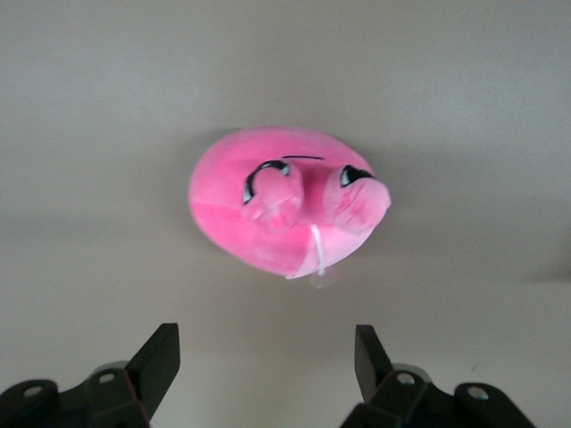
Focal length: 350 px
Query: Which way should you move, and how far in each direction, so you point directly at the pink toy? No need to be exact. Reply in plain English.
Result: 1 cm right and 7 cm up to line up with the pink toy.
Query: how much further does the gripper need to advance to be level with the pink toy
No need to be exact. Answer in a sentence.
Result: The pink toy is 8 cm ahead.
